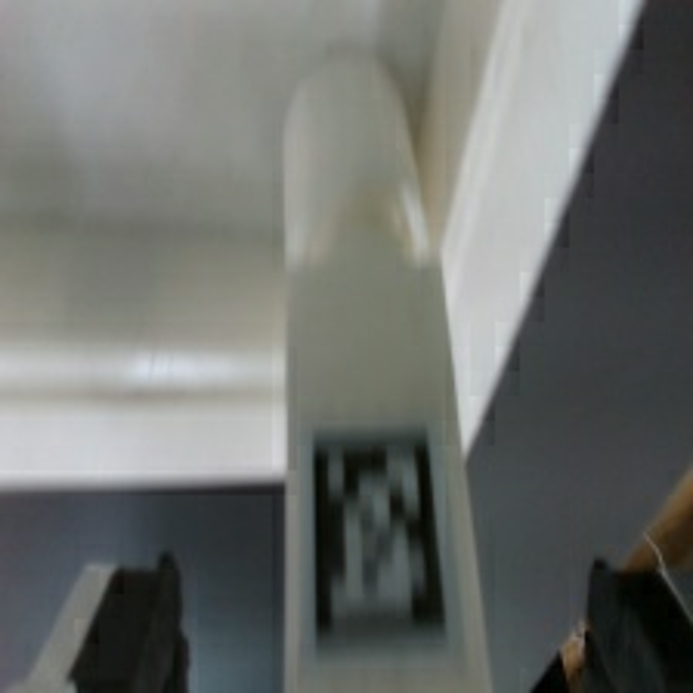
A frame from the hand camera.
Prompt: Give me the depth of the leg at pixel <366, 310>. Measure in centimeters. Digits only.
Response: 9.4

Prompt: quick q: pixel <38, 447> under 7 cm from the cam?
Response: no

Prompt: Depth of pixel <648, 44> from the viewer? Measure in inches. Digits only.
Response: 5.1

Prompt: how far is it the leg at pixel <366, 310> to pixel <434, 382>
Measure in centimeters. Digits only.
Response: 1.5

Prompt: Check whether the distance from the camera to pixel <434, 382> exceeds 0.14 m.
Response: no

